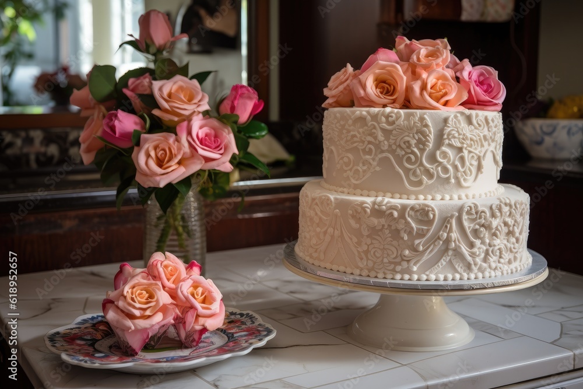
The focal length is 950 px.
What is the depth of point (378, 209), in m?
1.108
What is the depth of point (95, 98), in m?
1.257
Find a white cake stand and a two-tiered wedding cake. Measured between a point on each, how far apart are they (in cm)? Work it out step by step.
White cake stand: pixel (414, 304), depth ≈ 116.8 cm
Two-tiered wedding cake: pixel (414, 173), depth ≈ 112.0 cm
Difference in the image plane ≈ 16.0 cm
Depth difference = 116.8 - 112.0 = 4.8 cm
Distance = √(difference in the image plane² + depth difference²) = √(16.0² + 4.8²) = 16.7 cm
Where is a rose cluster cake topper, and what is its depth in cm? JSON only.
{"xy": [416, 80], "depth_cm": 111.7}
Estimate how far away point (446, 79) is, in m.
1.110
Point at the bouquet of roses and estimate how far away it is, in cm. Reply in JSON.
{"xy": [165, 126], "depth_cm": 122.1}
